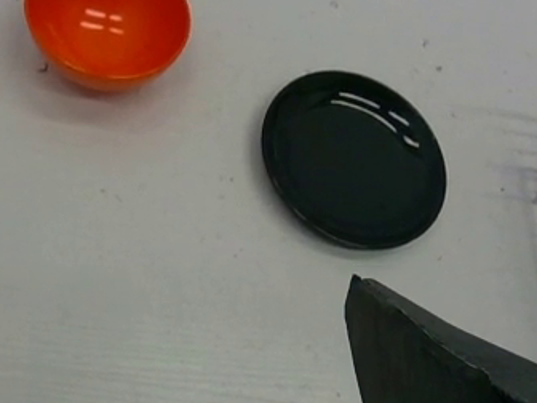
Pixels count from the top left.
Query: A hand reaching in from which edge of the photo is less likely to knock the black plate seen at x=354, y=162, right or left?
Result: left
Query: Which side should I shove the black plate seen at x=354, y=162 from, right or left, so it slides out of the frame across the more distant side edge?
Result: right
